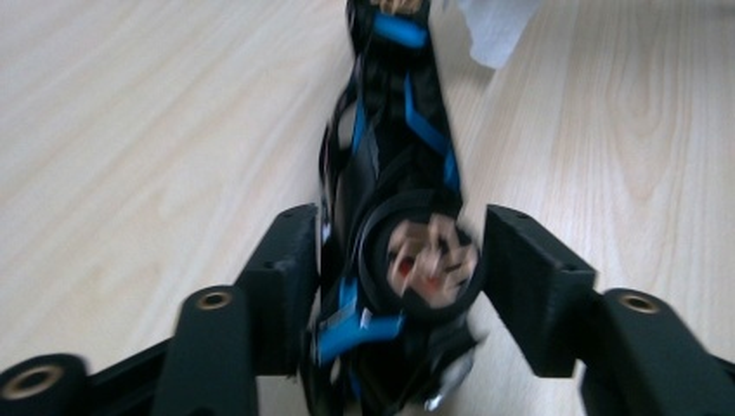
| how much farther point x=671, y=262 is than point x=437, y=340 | 0.06 meters |
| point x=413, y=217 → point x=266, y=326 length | 0.04 meters |
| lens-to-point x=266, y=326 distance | 0.07 meters |
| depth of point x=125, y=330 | 0.13 meters |
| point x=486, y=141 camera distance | 0.17 meters |
